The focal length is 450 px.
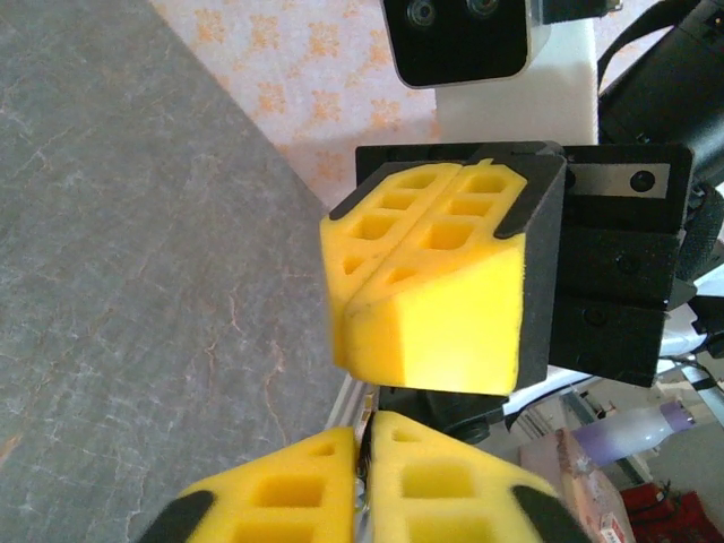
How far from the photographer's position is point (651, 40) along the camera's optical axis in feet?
1.502

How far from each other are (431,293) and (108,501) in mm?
295

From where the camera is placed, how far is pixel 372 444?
0.075 meters

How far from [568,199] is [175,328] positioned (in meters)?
0.341

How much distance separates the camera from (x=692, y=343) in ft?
1.319

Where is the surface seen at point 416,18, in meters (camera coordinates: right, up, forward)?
(0.018, 0.074, 0.129)

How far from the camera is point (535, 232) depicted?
9.2cm

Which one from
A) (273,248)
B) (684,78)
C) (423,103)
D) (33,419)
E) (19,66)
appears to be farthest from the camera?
(423,103)

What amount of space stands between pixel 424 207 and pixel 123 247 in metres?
0.360

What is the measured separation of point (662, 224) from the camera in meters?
0.122

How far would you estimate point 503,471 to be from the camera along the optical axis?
6.6cm

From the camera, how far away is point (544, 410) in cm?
93.3

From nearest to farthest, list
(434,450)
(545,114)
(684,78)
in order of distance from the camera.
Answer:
(434,450)
(545,114)
(684,78)

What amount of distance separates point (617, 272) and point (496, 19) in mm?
78

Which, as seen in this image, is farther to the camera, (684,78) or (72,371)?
(72,371)

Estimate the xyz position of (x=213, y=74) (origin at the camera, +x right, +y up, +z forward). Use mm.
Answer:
(-223, 309, 688)

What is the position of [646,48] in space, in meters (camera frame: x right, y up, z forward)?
(0.307, 0.238, 0.467)

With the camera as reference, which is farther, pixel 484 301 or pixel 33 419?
pixel 33 419

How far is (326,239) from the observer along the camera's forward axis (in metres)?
0.103

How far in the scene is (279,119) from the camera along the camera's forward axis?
0.728m

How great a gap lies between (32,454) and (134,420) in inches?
2.51

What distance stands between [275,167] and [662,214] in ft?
1.987

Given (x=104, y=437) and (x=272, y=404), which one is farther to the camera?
(x=272, y=404)
